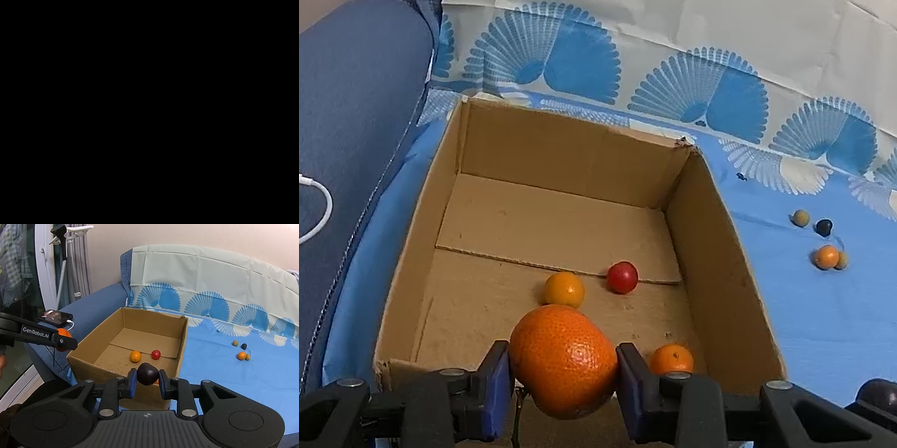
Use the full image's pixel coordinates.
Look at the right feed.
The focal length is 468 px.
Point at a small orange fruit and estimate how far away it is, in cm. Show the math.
Location: (564, 288)
Endpoints: (542, 286), (585, 292)
Size in pixels = sqrt((585 - 542)^2 + (292 - 286)^2) = 43 px
Physical size: about 4.0 cm
Depth = focal length * physical size / size in pixels = 468 * 4.0 / 43 = 43.5 cm
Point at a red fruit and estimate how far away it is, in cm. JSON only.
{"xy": [622, 276], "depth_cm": 46.3}
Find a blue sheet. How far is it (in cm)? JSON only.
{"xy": [894, 310], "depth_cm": 58.4}
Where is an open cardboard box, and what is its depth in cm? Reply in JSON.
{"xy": [727, 260], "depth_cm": 42.3}
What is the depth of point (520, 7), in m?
0.680
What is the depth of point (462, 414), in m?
0.097
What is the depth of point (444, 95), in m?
0.725
